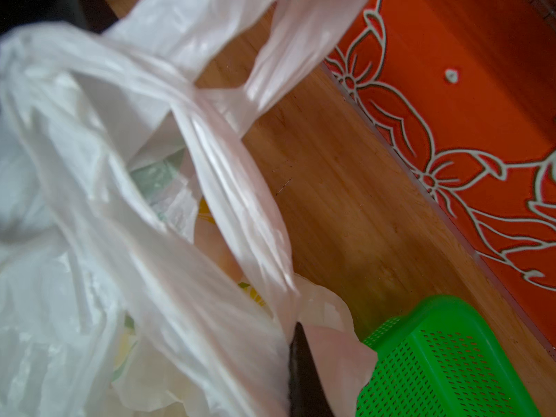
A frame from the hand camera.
From the camera's point of view, which is nearer: the spot at pixel [394, 240] or the spot at pixel [99, 54]? Answer: spot at pixel [99, 54]
From the camera's point of view, which is nearer: the spot at pixel [336, 404] or the spot at pixel [430, 392]? Answer: spot at pixel [336, 404]
From the camera's point of view, which is nearer: the spot at pixel [546, 365] or the spot at pixel [539, 174]? Answer: spot at pixel [539, 174]
please estimate depth for the spot at pixel [374, 203]
(Unit: inches) Number only. Answer: 15.4
Straight-line distance, the spot at pixel [539, 174] to the spot at pixel [336, 404], in inches? Number only. Answer: 16.0
Find the distance between the spot at pixel [99, 54] and the spot at pixel [394, 240]. (Unit: inches) Number only. Answer: 16.1
